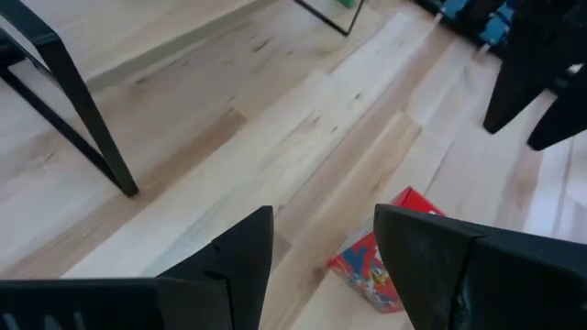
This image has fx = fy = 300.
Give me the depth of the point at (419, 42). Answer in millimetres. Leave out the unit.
537
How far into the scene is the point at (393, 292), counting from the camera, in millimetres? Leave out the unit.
253
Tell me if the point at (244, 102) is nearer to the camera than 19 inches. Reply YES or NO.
YES
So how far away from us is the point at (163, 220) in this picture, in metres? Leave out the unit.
0.284
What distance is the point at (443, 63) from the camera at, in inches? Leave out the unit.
20.5
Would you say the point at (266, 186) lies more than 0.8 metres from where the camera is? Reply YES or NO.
NO
